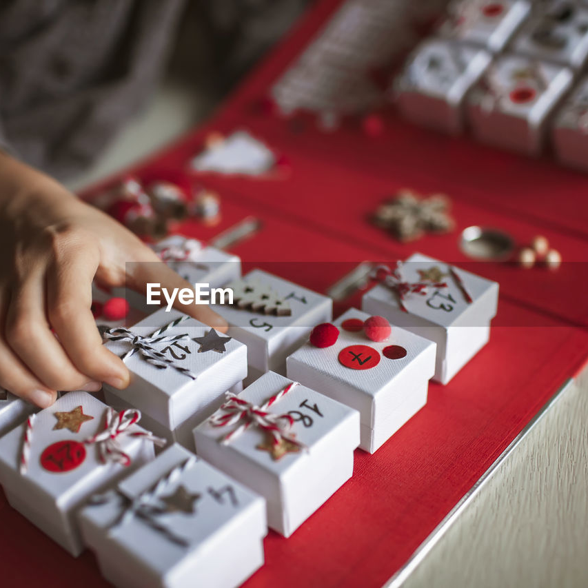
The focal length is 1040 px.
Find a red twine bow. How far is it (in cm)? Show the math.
Location: (256, 418)
Endpoints: (212, 415), (294, 423)
Apparent size = √((294 − 212)² + (423 − 415)²) = 82 px
Physical size ≈ 3.1 cm
Distance = focal length × physical size ÷ apparent size = 1040 × 3.1 ÷ 82 = 39.3 cm
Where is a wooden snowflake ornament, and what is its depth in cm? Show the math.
Location: (414, 216)
Endpoints: (373, 218), (449, 214)
Apparent size = √((449 − 373)² + (218 − 214)²) = 76 px
Physical size ≈ 4.2 cm
Distance = focal length × physical size ÷ apparent size = 1040 × 4.2 ÷ 76 = 57.5 cm
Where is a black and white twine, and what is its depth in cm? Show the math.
Location: (149, 345)
Endpoints: (99, 331), (195, 376)
Apparent size = √((195 − 99)² + (376 − 331)²) = 106 px
Physical size ≈ 4.3 cm
Distance = focal length × physical size ÷ apparent size = 1040 × 4.3 ÷ 106 = 42.2 cm
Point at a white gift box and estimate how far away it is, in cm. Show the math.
Location: (63, 464)
Endpoints: (9, 504), (137, 424)
Apparent size = √((137 − 9)² + (504 − 424)²) = 151 px
Physical size ≈ 5.6 cm
Distance = focal length × physical size ÷ apparent size = 1040 × 5.6 ÷ 151 = 38.6 cm
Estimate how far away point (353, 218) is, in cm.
58.1
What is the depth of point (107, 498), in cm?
37.1
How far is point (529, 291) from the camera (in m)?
0.512
